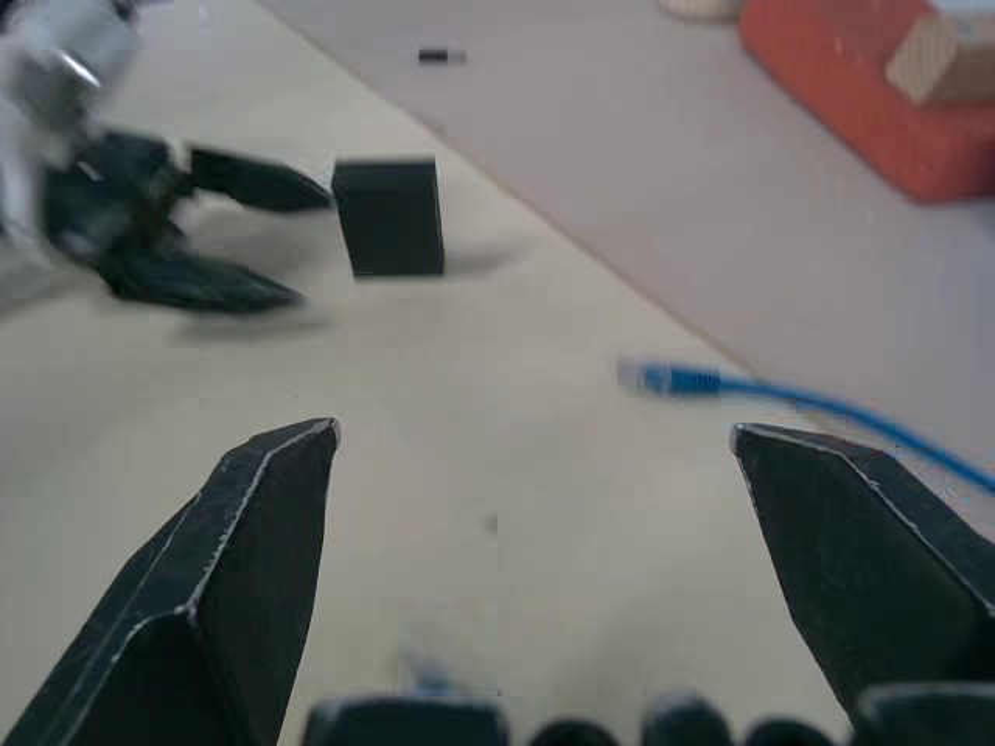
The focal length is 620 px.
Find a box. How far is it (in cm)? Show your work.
Position in the image: (389, 215)
Endpoints: (385, 160), (389, 275)
Apparent span = √((389 − 385)² + (275 − 160)²) = 115 px
Actual span ≈ 5.2 cm
Depth = focal length × actual span / apparent span = 620 × 5.2 / 115 = 28.0 cm
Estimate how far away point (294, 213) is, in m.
0.299
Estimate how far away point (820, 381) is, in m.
0.248
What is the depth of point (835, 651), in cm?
7.4
